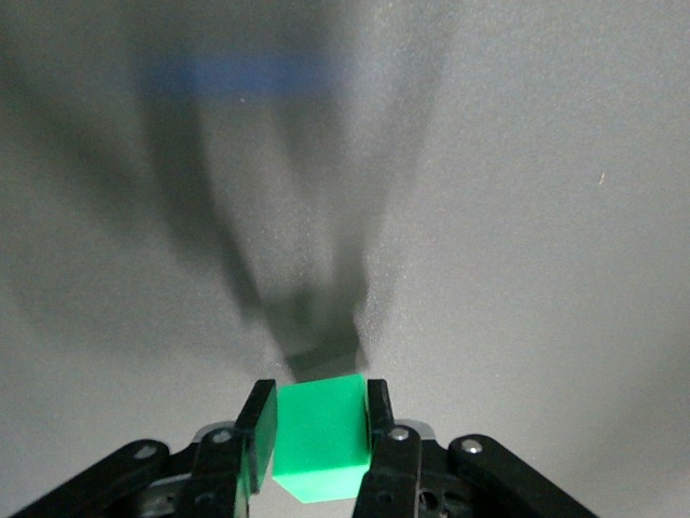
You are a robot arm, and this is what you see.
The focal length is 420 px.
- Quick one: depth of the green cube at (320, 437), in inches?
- Roughly 5.5 inches
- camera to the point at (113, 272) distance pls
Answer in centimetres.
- Roughly 14.7 centimetres
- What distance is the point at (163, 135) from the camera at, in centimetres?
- Roughly 12.1 centimetres
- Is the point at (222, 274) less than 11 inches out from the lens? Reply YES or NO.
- YES
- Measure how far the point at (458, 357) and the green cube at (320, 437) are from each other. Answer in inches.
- Roughly 3.3 inches
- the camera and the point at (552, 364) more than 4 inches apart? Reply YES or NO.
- YES
